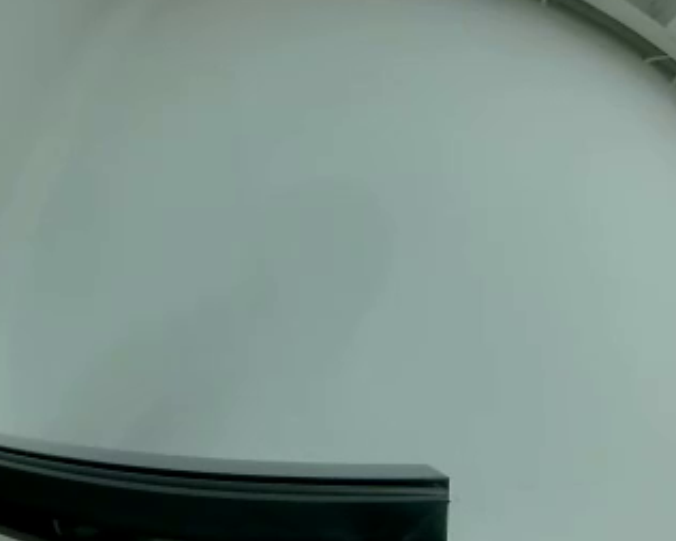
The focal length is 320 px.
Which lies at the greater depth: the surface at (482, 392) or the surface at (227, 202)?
The farther one is the surface at (227, 202).
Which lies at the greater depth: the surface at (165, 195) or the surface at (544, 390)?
The farther one is the surface at (165, 195).
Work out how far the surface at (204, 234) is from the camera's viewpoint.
It's 0.584 m away.
